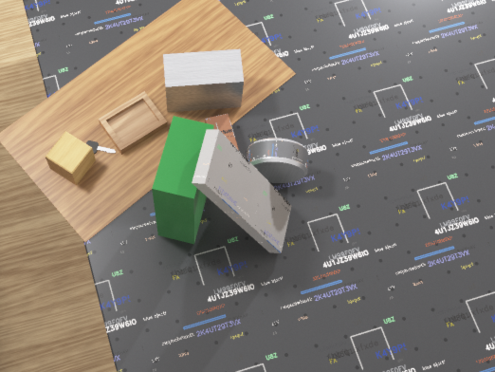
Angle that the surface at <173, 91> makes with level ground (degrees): 89 deg
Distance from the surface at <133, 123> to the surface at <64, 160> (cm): 12.3 cm
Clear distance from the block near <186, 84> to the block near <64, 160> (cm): 12.8 cm
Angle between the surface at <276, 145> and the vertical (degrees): 83 deg
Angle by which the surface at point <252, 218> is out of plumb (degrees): 30 deg
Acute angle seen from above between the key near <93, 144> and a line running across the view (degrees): 12 deg
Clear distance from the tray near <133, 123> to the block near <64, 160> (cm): 3.5 cm
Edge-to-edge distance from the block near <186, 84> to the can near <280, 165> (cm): 8.4 cm
